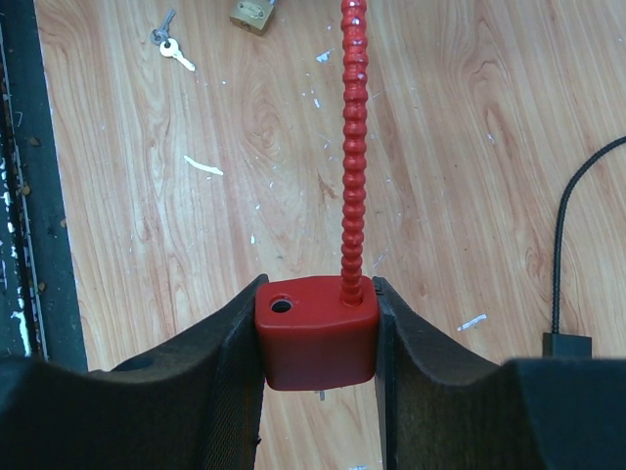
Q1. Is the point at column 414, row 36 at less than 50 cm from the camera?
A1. Yep

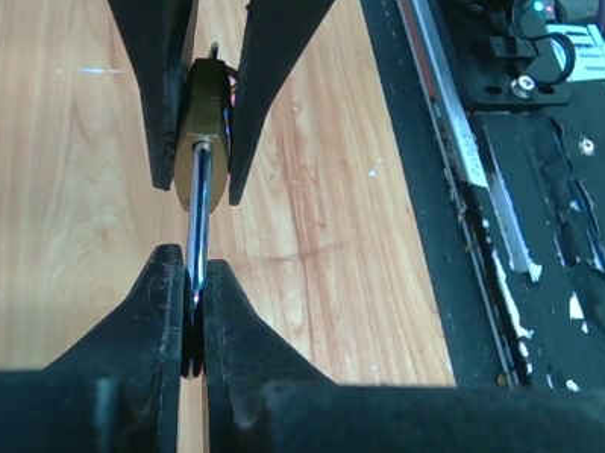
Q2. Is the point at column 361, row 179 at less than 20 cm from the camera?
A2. Nope

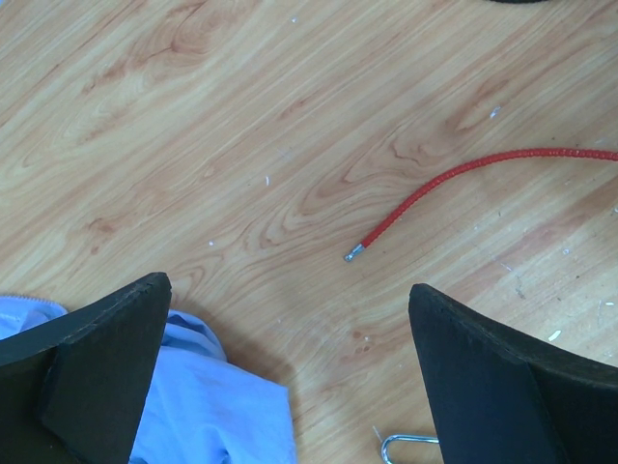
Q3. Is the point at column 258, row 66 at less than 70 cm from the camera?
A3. Yep

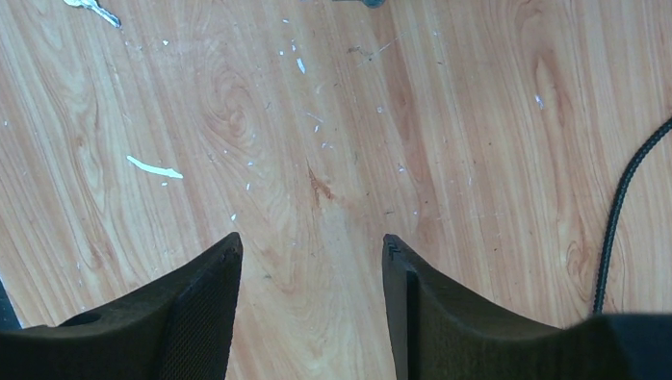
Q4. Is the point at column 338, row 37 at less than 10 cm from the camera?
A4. Nope

